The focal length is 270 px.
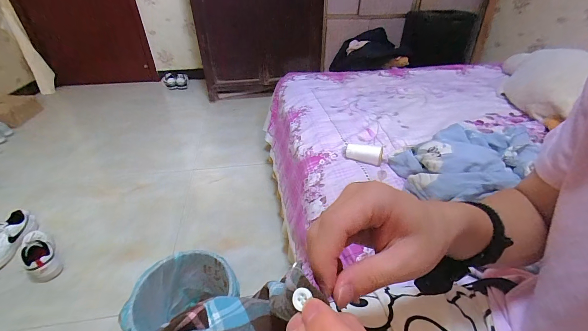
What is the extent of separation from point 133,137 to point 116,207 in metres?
0.745

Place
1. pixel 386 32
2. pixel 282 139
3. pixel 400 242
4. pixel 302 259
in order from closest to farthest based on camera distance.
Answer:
pixel 400 242 < pixel 302 259 < pixel 282 139 < pixel 386 32

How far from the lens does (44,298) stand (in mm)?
951

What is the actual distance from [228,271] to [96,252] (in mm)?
739

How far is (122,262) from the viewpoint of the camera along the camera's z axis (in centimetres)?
110.1

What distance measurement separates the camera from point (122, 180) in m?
1.464

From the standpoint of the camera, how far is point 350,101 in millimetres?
1235

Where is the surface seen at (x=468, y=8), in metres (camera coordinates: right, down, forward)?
(1.368, -1.231, 2.124)

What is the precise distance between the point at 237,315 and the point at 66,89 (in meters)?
2.719

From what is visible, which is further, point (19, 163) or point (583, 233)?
point (19, 163)

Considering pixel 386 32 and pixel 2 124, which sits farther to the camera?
pixel 386 32

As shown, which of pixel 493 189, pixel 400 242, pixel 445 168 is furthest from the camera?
pixel 445 168

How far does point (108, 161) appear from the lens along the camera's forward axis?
155.0 cm

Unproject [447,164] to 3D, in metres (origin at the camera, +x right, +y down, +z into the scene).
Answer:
(0.380, -0.001, 0.671)

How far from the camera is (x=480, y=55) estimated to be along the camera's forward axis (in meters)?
2.253

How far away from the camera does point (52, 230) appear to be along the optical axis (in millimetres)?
1148

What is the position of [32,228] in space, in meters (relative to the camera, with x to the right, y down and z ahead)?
(-1.087, 0.261, 1.125)

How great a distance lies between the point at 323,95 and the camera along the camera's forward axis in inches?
49.59

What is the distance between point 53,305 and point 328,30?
7.381 ft

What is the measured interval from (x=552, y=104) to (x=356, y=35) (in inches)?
61.22

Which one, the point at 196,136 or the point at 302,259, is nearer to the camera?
the point at 302,259

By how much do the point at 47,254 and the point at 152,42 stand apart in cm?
188.4

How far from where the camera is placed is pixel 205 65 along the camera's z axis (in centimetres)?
210.3
